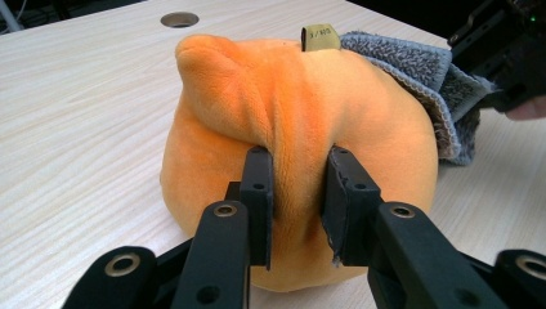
The 3D distance between the grey fluffy cloth at pixel <430, 77> and pixel <345, 130> comes to 3.6 inches.
Looking through the camera, pixel <359, 120> is about 4.0 inches away.
The distance between the camera and the grey fluffy cloth at pixel <430, 77> comes out to 6.1 inches.
The vector from pixel <26, 126> to pixel <219, 89> has a length of 8.8 inches.
